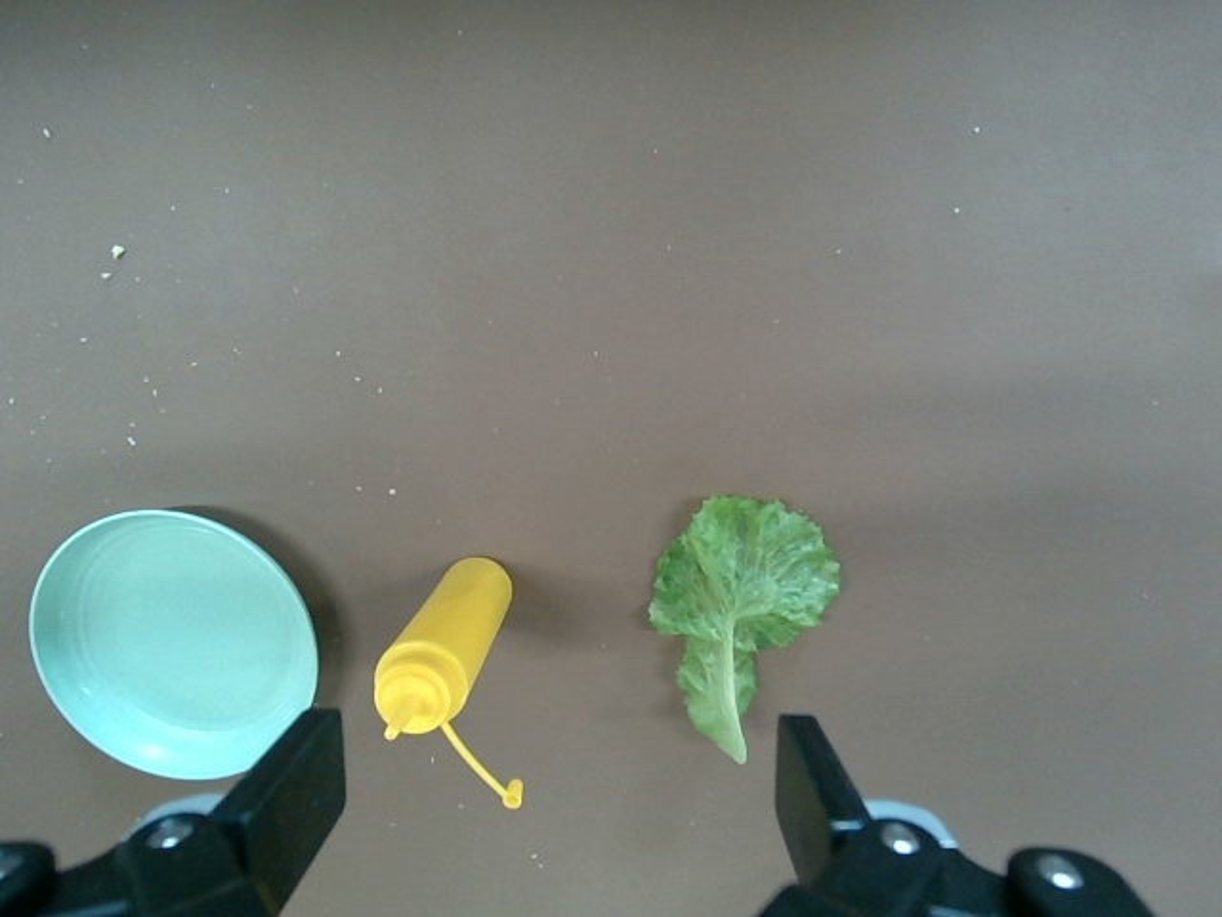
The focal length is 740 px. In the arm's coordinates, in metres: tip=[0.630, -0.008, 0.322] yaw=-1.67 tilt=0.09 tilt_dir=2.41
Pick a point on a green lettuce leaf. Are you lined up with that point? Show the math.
Green lettuce leaf: at (749, 577)
Going straight down, the gripper lands at: (619, 461)
Gap right in the image ≈ 0.084 m
Gap up in the image ≈ -0.073 m
Image right, in the arm's axes = (cos(yaw), sin(yaw)) = (cos(-1.67), sin(-1.67)) = (-0.099, -0.995)
Image up, in the arm's axes = (-sin(yaw), cos(yaw)) = (0.995, -0.099)
Move = gap right × image right + gap up × image up = 0.084 × (-0.099, -0.995) + (-0.073) × (0.995, -0.099) = (-0.081, -0.076) m
Target = tip + move = (0.630, -0.008) + (-0.081, -0.076) = (0.549, -0.084) m
Length of the move = √((-0.081)² + (-0.076)²) = 0.111 m
Lined up (within 0.02 m)? 0.111 ≥ 0.02, so no
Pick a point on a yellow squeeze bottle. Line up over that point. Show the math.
Yellow squeeze bottle: at (426, 673)
Going straight down, the gripper lands at: (619, 461)
Gap right in the image ≈ -0.087 m
Gap up in the image ≈ -0.075 m
Image right, in the arm's axes = (cos(yaw), sin(yaw)) = (cos(-1.67), sin(-1.67)) = (-0.099, -0.995)
Image up, in the arm's axes = (-sin(yaw), cos(yaw)) = (0.995, -0.099)
Move = gap right × image right + gap up × image up = -0.087 × (-0.099, -0.995) + (-0.075) × (0.995, -0.099) = (-0.066, 0.094) m
Target = tip + move = (0.630, -0.008) + (-0.066, 0.094) = (0.564, 0.086) m
Length of the move = √((-0.066)² + 0.094²) = 0.115 m
Already lined up (within 0.02 m)? 0.115 ≥ 0.02, so no
